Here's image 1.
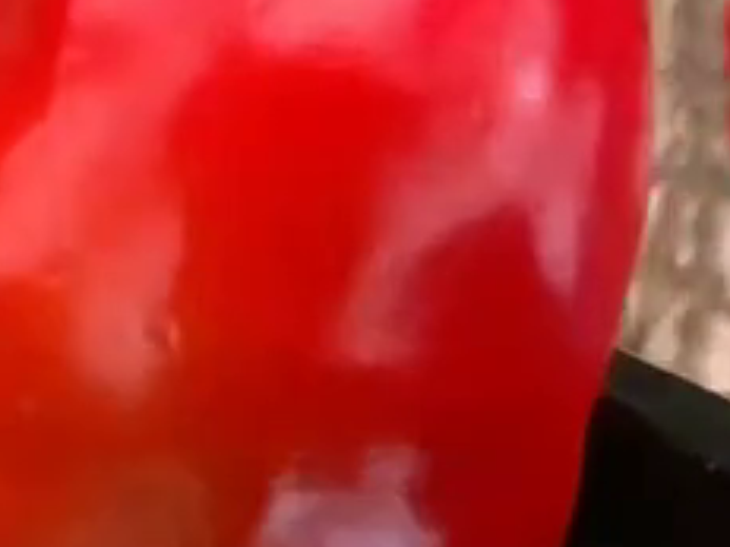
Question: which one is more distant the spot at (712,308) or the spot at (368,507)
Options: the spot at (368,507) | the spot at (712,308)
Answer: the spot at (712,308)

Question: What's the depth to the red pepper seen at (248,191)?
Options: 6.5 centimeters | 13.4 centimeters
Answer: 6.5 centimeters

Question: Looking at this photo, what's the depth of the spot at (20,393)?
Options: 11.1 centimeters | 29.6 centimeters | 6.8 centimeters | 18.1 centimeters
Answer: 6.8 centimeters

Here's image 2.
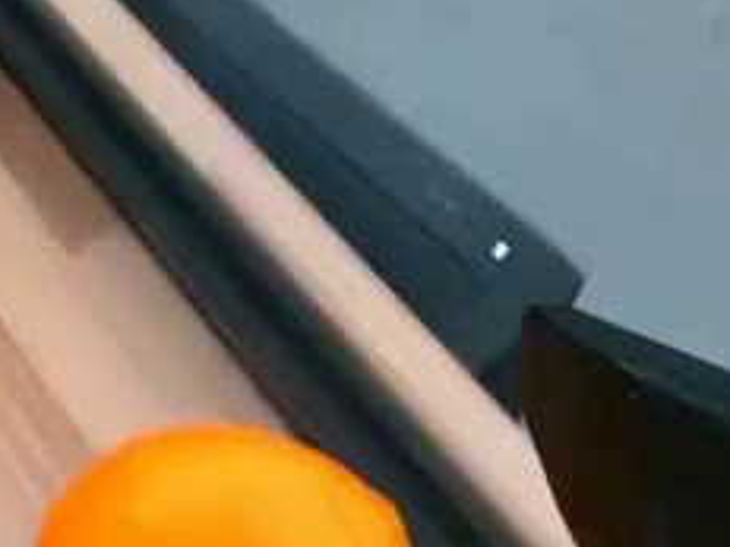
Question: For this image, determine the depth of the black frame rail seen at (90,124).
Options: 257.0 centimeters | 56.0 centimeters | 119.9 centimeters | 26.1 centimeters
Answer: 26.1 centimeters

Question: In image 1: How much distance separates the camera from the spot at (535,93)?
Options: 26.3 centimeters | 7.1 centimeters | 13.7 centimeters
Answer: 7.1 centimeters

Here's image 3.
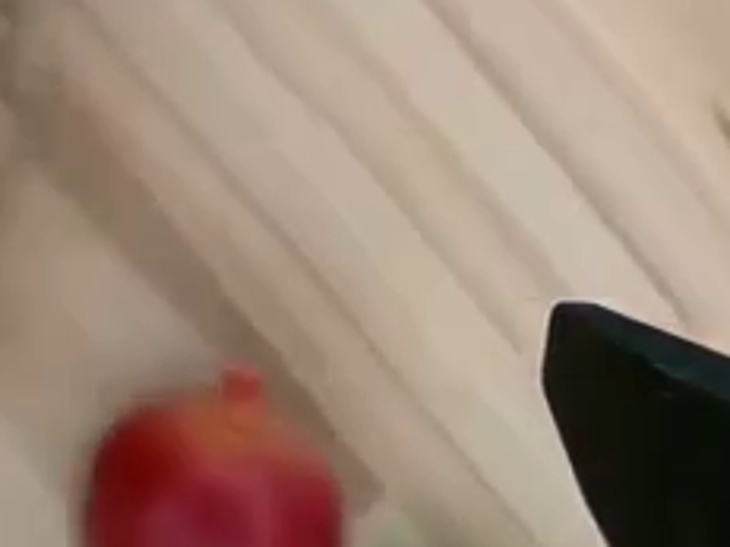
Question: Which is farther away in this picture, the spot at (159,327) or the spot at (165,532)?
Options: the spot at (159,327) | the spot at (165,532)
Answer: the spot at (159,327)

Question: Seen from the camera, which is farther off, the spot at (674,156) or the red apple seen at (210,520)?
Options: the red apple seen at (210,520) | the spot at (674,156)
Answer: the spot at (674,156)

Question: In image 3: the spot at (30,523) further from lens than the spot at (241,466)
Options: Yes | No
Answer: Yes

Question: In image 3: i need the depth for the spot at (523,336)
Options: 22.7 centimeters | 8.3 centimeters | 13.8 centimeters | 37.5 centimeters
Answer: 37.5 centimeters

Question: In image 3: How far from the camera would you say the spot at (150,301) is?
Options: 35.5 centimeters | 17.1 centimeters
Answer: 35.5 centimeters

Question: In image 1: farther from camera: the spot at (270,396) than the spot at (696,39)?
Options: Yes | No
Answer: No

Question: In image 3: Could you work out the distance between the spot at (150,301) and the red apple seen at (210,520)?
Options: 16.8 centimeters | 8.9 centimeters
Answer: 8.9 centimeters

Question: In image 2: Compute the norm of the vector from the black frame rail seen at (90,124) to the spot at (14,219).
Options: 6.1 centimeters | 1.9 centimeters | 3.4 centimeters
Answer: 3.4 centimeters

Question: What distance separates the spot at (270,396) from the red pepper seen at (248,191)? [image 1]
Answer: 1.4 centimeters

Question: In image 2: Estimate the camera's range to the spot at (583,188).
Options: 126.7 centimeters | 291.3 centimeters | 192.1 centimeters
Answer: 126.7 centimeters

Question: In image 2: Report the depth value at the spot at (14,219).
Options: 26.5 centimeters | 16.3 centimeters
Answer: 26.5 centimeters

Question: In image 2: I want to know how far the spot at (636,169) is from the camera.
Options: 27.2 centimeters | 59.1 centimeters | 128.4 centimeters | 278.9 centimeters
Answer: 128.4 centimeters

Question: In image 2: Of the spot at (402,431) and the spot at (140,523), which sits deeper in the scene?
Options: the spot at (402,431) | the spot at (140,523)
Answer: the spot at (402,431)

